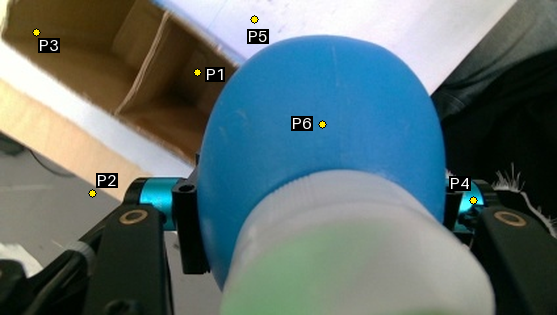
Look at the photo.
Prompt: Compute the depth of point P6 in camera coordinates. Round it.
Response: 8 centimeters

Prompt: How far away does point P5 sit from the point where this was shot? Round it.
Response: 37 centimeters

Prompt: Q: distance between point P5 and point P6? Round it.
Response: 34 centimeters

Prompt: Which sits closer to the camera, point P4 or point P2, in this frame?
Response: point P4

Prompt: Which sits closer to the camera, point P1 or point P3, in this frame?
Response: point P3

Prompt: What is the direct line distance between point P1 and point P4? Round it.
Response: 36 centimeters

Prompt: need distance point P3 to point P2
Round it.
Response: 108 centimeters

